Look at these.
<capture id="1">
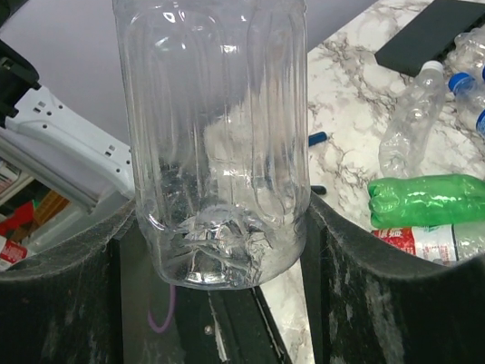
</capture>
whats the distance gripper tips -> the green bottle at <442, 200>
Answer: 32 cm
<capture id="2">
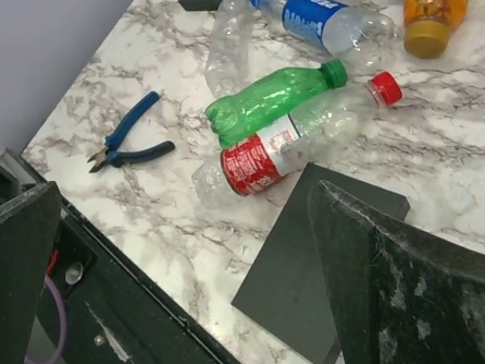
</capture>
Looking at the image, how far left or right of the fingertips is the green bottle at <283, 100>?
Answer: right 10 cm
